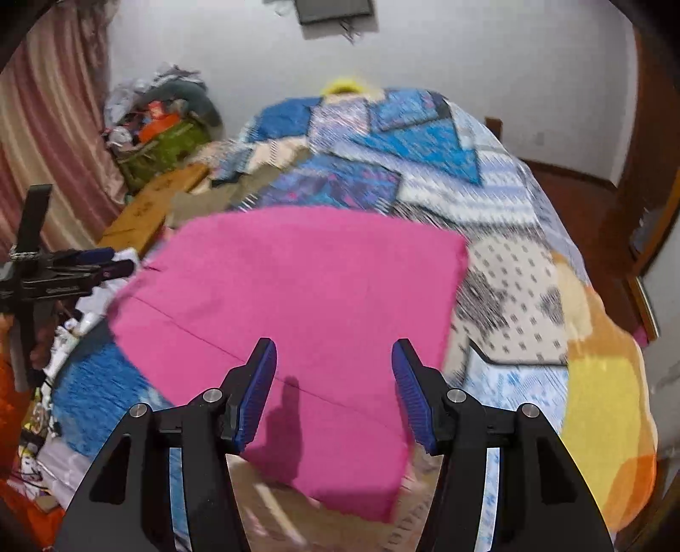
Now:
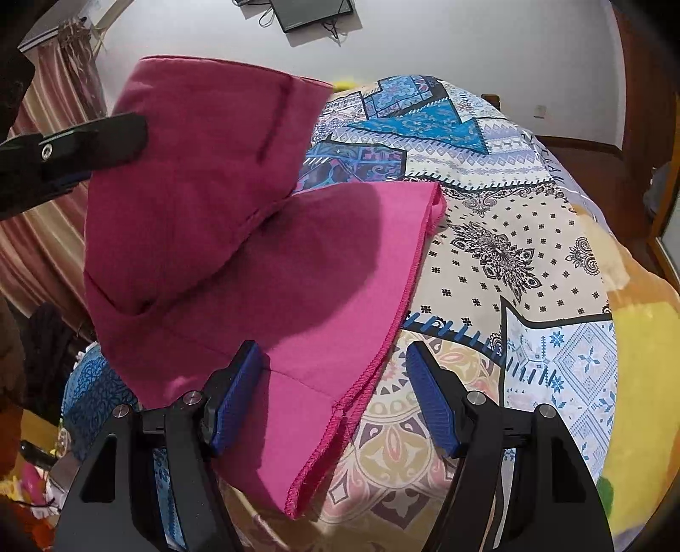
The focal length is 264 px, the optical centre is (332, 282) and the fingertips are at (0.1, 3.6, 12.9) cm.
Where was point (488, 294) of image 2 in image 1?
[455, 334]
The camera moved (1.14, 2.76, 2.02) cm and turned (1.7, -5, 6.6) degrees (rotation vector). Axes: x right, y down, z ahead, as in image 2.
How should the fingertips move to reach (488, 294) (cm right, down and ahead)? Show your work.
In image 1: (455, 334)
Lens distortion: too large to triangulate
Estimated depth ≈ 16.3 cm
Right of the camera ≈ 11.0 cm
Down from the camera ≈ 0.9 cm
Offset = (right, down, depth) − fingertips = (11.0, 0.9, 16.3) − (0.1, 3.6, 12.9) = (10.9, -2.7, 3.4) cm
Between the fingers? no
